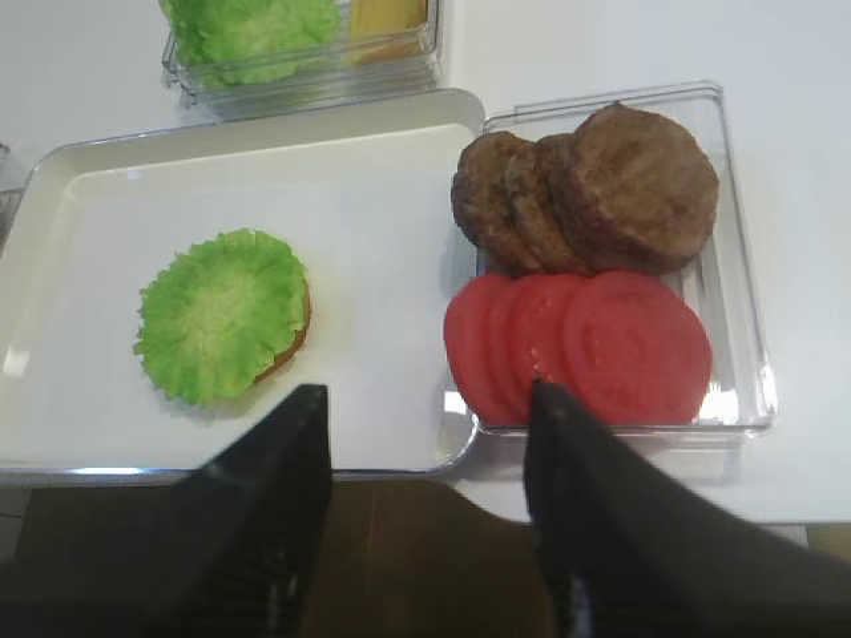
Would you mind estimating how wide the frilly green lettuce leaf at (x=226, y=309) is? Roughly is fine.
I'd estimate 5 in.
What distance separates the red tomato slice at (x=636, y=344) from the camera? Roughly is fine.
I'd say 13 in.
